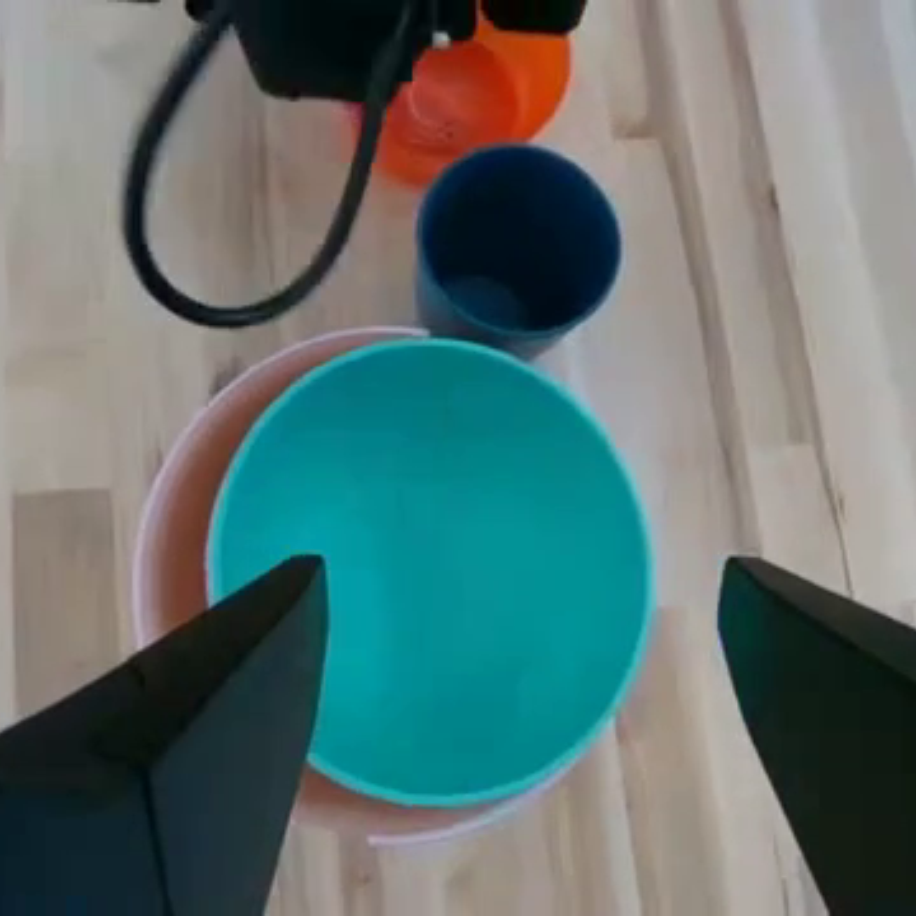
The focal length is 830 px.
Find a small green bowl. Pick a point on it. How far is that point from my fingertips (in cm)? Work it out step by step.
Where the fingertips would meet: at (529, 601), depth ≈ 10.9 cm
Small green bowl: at (428, 469), depth ≈ 33.0 cm
Ahead = object depth − fingertip depth = 33.0 − 10.9 = 22.1 cm
Right of the fingertips ≈ -1.9 cm
Down from the fingertips ≈ -1.5 cm
Distance = √(ahead² + right² + down²) = √(22.1² + (-1.9)² + (-1.5)²) = 22.2 cm
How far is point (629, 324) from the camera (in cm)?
42.2
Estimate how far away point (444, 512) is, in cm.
33.3
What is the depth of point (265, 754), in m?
0.080
